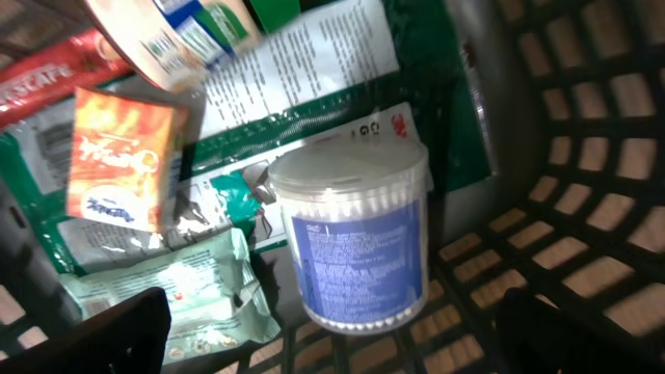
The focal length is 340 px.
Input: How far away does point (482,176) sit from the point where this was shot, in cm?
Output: 22.0 centimetres from the camera.
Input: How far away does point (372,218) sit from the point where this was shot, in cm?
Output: 13.8 centimetres from the camera.
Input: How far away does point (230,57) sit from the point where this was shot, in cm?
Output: 17.6 centimetres from the camera.
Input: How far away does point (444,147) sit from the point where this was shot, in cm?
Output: 21.4 centimetres from the camera.
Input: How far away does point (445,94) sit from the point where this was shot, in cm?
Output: 20.7 centimetres from the camera.
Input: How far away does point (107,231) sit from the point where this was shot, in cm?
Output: 21.6 centimetres from the camera.
